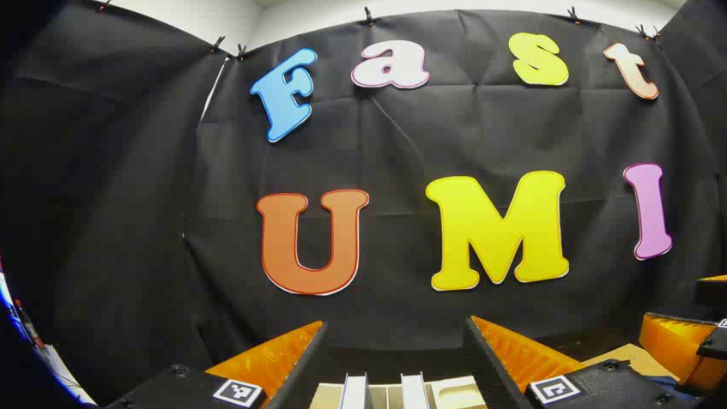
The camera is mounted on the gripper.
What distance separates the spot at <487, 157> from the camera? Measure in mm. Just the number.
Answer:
608
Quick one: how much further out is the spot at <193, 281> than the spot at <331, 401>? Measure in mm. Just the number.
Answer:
322
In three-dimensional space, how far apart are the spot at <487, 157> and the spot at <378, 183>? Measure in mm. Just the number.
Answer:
278
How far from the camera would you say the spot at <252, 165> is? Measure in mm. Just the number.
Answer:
751
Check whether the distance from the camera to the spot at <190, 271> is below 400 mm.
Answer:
Nope
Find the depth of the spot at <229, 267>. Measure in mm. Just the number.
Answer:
684
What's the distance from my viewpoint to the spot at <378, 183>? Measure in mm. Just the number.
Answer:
650
